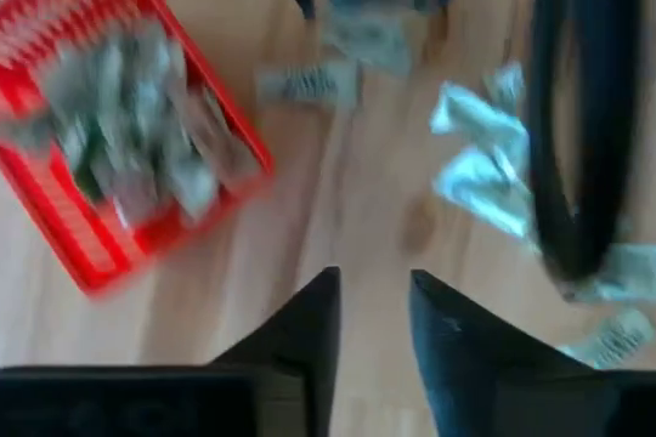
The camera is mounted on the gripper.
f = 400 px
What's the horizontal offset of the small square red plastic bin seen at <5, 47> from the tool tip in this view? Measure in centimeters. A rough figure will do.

That's 19 centimeters left.

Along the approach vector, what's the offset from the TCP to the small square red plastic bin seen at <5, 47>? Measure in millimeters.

Still 132 millimeters.

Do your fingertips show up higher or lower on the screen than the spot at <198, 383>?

In the shot, the fingertips appear higher than the spot at <198, 383>.

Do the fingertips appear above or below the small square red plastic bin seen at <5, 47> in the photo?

In the photo, the fingertips are below the small square red plastic bin seen at <5, 47>.

